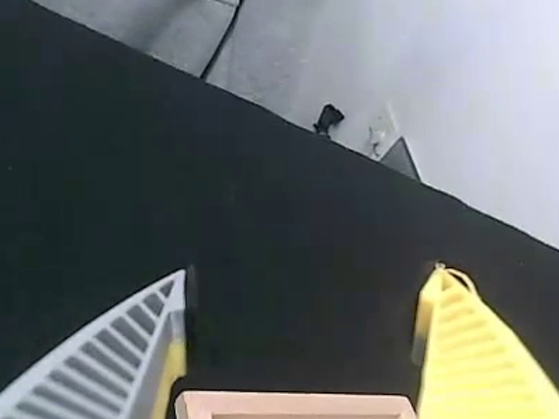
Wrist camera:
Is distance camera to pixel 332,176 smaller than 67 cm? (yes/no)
Yes.

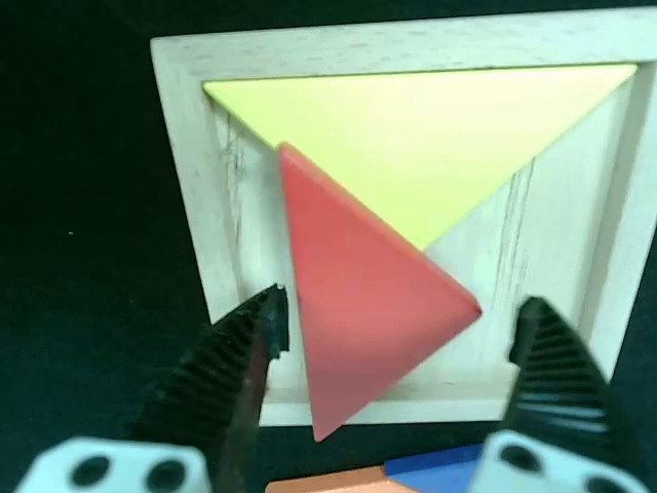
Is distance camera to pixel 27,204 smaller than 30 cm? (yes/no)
Yes.

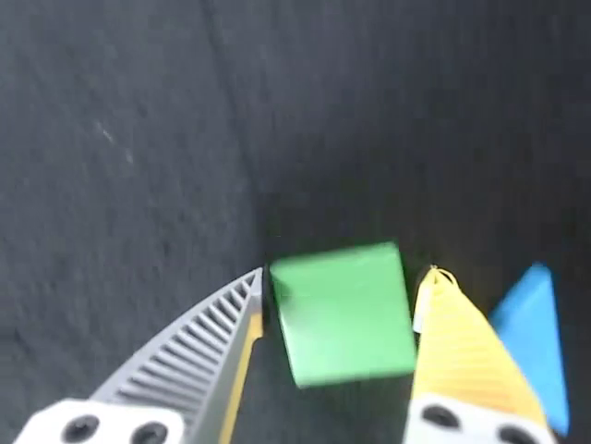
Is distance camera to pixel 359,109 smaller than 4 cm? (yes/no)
No.

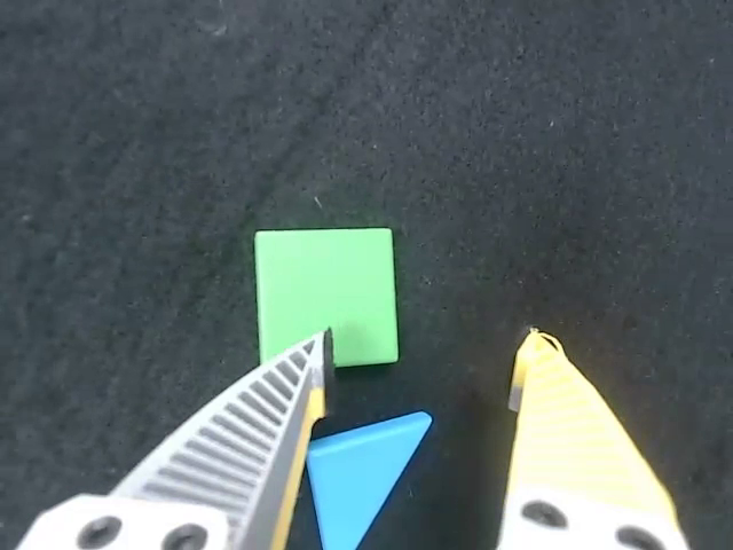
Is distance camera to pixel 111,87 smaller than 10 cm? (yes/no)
No.

